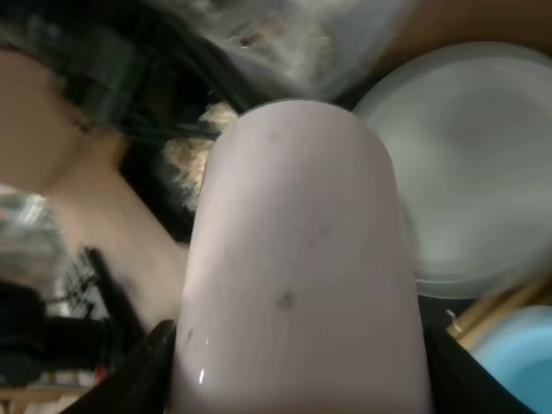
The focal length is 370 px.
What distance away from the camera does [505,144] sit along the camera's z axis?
26.2 centimetres

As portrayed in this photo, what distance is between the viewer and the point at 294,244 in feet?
0.266

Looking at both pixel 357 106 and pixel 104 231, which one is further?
pixel 104 231

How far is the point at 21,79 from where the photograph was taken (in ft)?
2.029

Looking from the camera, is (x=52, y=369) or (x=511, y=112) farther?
(x=52, y=369)

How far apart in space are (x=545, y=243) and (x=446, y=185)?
80 millimetres

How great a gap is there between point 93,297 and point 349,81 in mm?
433

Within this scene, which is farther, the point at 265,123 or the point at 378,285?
the point at 265,123

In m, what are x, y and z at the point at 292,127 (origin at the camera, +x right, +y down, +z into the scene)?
(0.005, -0.022, 0.104)

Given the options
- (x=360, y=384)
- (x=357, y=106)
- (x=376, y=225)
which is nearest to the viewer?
(x=360, y=384)

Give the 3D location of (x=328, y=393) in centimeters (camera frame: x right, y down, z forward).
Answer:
(0.9, 3.4, 6.6)

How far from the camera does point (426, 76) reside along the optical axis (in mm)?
309

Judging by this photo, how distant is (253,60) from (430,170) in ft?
0.901

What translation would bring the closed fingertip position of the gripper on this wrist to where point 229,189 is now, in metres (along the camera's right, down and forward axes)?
(-0.018, -0.039, 0.003)

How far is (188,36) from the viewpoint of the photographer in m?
0.183

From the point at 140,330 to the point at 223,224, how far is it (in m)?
0.431

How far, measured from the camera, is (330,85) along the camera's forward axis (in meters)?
0.393

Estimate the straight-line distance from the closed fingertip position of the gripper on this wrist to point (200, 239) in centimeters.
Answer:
3.6

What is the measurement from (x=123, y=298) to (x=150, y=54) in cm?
40.4

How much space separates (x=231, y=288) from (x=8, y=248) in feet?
8.521

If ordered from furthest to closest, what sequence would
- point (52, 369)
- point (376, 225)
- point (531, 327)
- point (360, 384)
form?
point (52, 369) → point (531, 327) → point (376, 225) → point (360, 384)

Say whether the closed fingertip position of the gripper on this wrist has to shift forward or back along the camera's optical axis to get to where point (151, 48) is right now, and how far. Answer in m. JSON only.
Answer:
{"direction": "forward", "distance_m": 0.092}

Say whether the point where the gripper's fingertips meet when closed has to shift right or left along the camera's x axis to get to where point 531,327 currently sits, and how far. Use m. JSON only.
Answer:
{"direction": "right", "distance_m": 0.110}

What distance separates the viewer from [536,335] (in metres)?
0.169

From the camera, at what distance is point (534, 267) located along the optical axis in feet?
0.735

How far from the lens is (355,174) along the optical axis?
9.6cm

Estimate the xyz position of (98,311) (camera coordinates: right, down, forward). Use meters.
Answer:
(-0.231, 0.136, 0.502)
